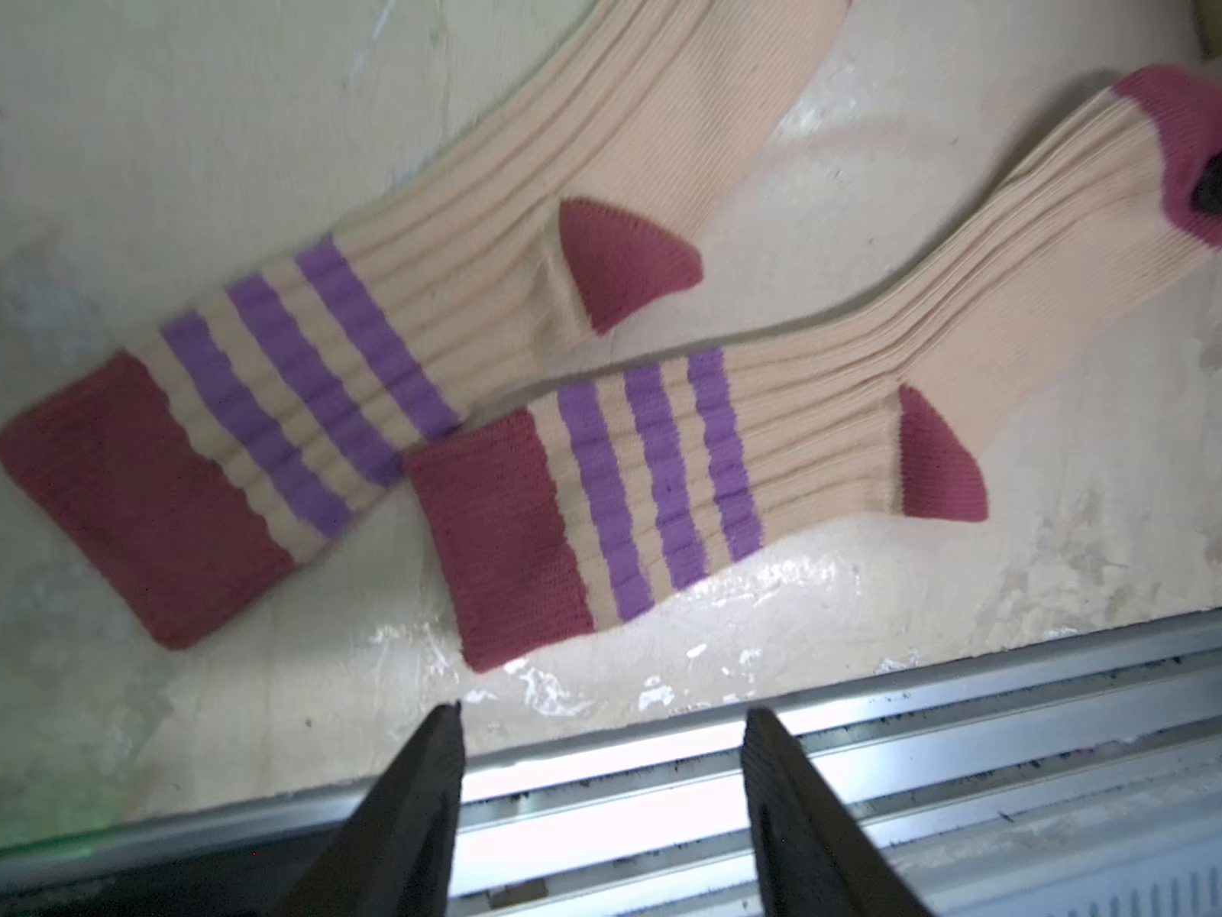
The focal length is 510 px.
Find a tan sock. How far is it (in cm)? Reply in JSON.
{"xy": [622, 488], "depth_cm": 17.4}
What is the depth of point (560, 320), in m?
0.169
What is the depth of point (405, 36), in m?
0.158
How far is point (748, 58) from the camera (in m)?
0.178
